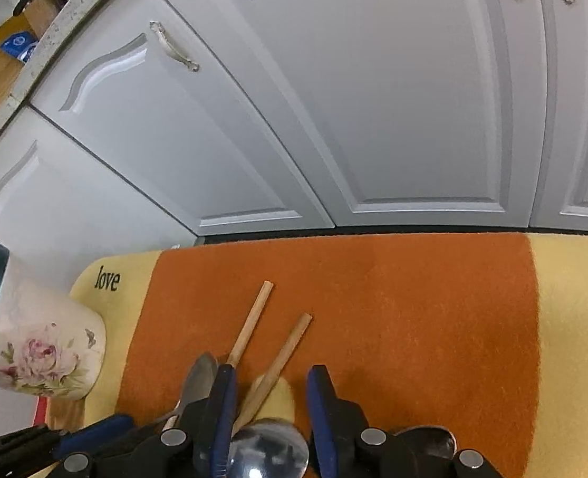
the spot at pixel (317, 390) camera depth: 9.8 cm.
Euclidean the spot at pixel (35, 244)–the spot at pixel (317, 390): 71.3 cm.
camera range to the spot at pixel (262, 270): 19.7 cm.
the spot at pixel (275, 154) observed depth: 59.4 cm.
